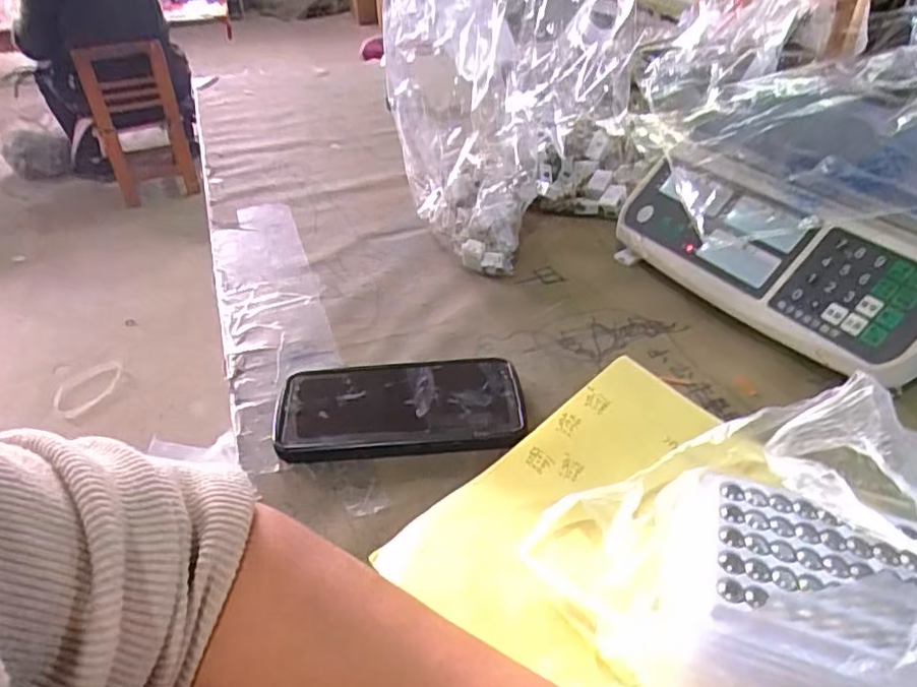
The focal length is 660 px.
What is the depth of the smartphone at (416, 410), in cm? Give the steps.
Opposite edges: (273, 419), (525, 400)
Real size across the view: about 17.7 cm
Size in the image = sqrt((525 - 273)^2 + (419 - 400)^2) = 253 px
Distance = focal length * real size / size in the image = 660 * 17.7 / 253 = 46.2 cm
